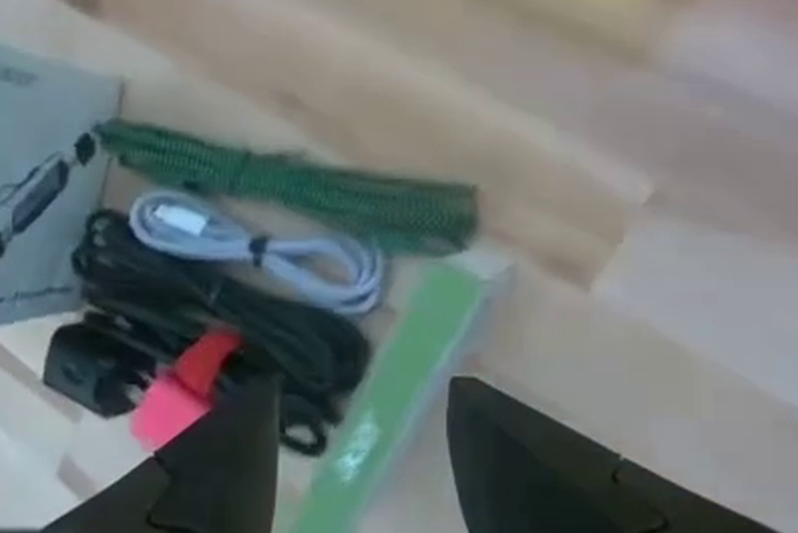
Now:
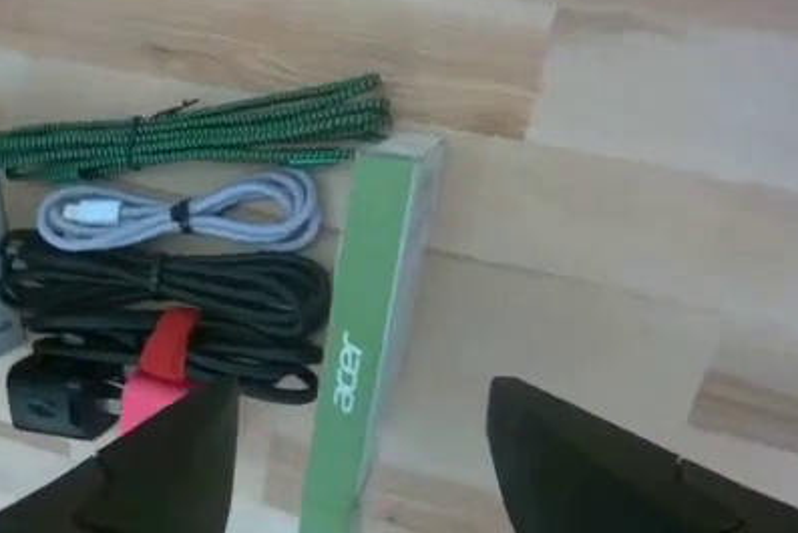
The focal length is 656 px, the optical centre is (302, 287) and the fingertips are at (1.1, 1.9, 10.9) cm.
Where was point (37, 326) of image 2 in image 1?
[94, 300]
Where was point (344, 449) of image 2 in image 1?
[332, 514]
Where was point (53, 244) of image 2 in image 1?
[136, 234]
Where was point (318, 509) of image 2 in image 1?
out of view
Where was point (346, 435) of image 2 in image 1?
[338, 501]
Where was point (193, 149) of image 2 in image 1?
[290, 197]
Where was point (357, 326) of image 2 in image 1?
[383, 407]
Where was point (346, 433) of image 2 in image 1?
[338, 500]
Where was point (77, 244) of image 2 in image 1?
[157, 242]
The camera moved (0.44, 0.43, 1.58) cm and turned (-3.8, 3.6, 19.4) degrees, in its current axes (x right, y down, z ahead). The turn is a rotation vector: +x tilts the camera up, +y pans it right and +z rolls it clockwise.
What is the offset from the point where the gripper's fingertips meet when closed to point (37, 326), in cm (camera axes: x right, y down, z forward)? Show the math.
Same point in image 1: (94, 300)
Lens distortion: small, but the shift is too small to rely on once the turn is undone
Depth ≈ 27.0 cm
Right of the camera = (x - centre x) × depth / focal length = (37 - 302) × 27.0 / 656 = -10.9 cm
Down from the camera = (y - centre y) × depth / focal length = (326 - 287) × 27.0 / 656 = 1.6 cm
Offset = (right, down, depth) - fingertips = (-10.9, 1.6, 27.0) - (1.1, 1.9, 10.9) = (-12.0, -0.3, 16.1) cm
Would the fingertips close on that exact spot? no
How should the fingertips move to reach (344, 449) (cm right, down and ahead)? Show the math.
Same point in image 1: (332, 514)
Lens distortion: small
Corrected for the turn = (332, 514) rotated by (3.8, -3.6, -19.4) degrees = (356, 451)
Shift in x = 356 - 344 = 12 px
Pixels from centre = 356 - 302 = 54 px
Depth = (focal length × move right - pixels from centre × move ahead) / shift = (656 × 0.44 - 54 × 1.58) / 12 = (288.64 - 85.32) / 12 = 203.32 / 12 = 16.9 cm
Right of the camera = (x - centre x) × depth / focal length = (344 - 302) × 16.9 / 656 = 1.1 cm
Down from the camera = (y - centre y) × depth / focal length = (449 - 287) × 16.9 / 656 = 4.2 cm
Offset = (right, down, depth) - fingertips = (1.1, 4.2, 16.9) - (1.1, 1.9, 10.9) = (0.0, 2.3, 6.0) cm
Would the fingertips close on that exact spot? no
